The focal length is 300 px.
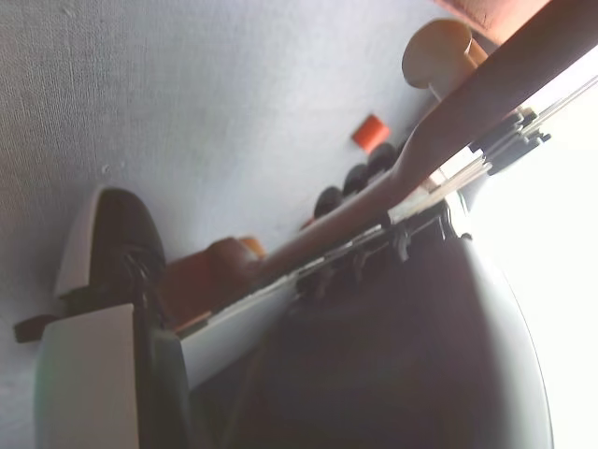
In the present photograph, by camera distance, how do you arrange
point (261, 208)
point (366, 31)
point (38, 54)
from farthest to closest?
point (261, 208) → point (366, 31) → point (38, 54)

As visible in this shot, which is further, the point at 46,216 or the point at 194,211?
the point at 194,211

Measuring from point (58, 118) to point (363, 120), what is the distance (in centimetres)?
21.6

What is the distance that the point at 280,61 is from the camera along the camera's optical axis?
6.45 inches

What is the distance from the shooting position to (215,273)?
0.495 feet

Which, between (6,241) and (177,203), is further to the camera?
(177,203)

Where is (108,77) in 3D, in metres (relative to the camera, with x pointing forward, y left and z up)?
(0.116, 0.080, 0.060)

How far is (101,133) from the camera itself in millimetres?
130

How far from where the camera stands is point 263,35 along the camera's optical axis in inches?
5.73

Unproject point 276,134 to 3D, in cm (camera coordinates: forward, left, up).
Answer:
(20.5, 2.7, 6.7)

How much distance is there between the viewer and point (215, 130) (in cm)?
16.9

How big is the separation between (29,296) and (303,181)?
0.20 meters

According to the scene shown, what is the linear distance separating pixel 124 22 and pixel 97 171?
0.07m

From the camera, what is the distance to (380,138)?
0.28m

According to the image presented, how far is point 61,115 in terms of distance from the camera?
11.5 cm

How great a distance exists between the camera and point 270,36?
0.15m

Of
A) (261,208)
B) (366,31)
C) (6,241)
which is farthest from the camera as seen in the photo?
(261,208)

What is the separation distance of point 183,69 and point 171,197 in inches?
3.05

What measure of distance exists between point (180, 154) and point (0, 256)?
95 mm

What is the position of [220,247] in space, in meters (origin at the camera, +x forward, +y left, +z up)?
(0.157, 0.050, -0.008)

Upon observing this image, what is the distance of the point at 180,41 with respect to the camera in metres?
0.12

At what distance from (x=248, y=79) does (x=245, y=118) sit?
0.02 meters
